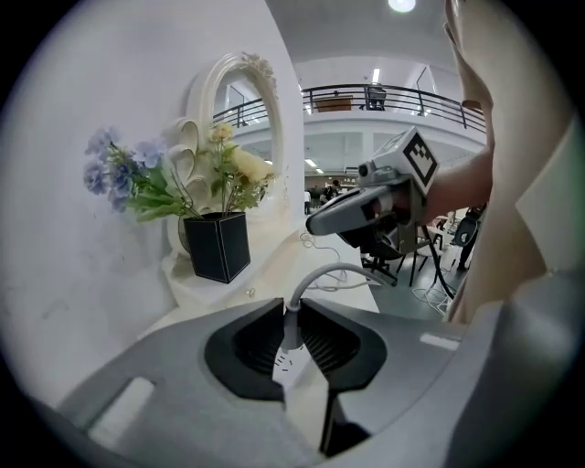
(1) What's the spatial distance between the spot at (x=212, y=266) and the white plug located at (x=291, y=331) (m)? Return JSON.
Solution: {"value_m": 0.196}
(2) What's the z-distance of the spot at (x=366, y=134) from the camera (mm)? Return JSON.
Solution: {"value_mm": 2389}
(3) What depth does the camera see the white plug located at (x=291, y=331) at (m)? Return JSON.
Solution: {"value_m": 0.100}
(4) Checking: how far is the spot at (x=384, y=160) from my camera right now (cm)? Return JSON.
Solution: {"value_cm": 14.9}
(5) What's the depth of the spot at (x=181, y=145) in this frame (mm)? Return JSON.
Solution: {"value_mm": 212}
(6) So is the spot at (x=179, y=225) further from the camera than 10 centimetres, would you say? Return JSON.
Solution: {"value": true}
